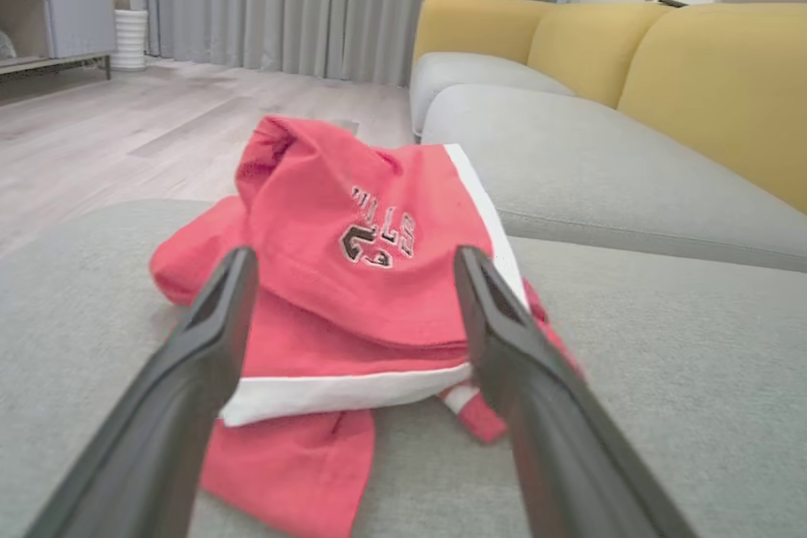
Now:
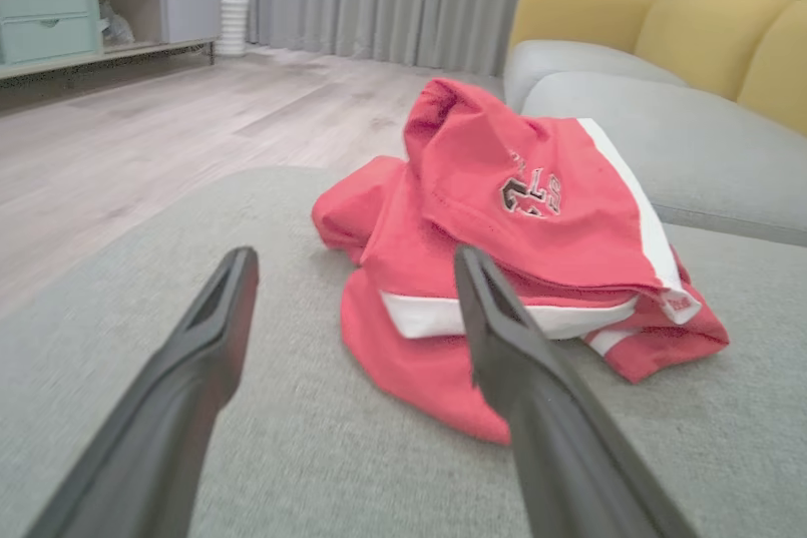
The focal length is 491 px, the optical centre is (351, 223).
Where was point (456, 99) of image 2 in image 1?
[292, 139]
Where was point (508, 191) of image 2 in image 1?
[351, 239]
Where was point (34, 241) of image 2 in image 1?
out of view
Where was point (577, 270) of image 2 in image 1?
[422, 325]
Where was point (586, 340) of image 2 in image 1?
[441, 397]
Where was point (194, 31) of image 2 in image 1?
[86, 44]
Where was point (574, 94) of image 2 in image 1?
[468, 108]
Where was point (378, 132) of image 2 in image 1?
hidden
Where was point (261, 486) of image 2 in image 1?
out of view
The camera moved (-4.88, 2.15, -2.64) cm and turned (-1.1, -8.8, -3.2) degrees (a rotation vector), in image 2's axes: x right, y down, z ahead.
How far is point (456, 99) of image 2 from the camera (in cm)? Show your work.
Match in image 1: (292, 139)
Lens distortion: small
With the camera's turn undone = (292, 139) rotated by (1.1, 8.8, 3.2) degrees = (373, 129)
Parallax in x = 373 - 456 = -83 px
Pixels from centre = 373 - 351 = 22 px
Depth = (focal length * move right - pixels from centre * move ahead) / parallax = (491 * (-4.88) - 22 * (-2.64)) / (-83) = (-2396.08 - (-58.08)) / (-83) = -2338 / (-83) = 28.2 cm
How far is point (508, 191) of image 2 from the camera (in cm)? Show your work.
Match in image 1: (351, 239)
Lens distortion: small
With the camera's turn undone = (351, 239) rotated by (1.1, 8.8, 3.2) degrees = (426, 232)
Parallax in x = 426 - 508 = -82 px
Pixels from centre = 426 - 351 = 75 px
Depth = (focal length * move right - pixels from centre * move ahead) / parallax = (491 * (-4.88) - 75 * (-2.64)) / (-82) = (-2396.08 - (-198)) / (-82) = -2198.08 / (-82) = 26.8 cm
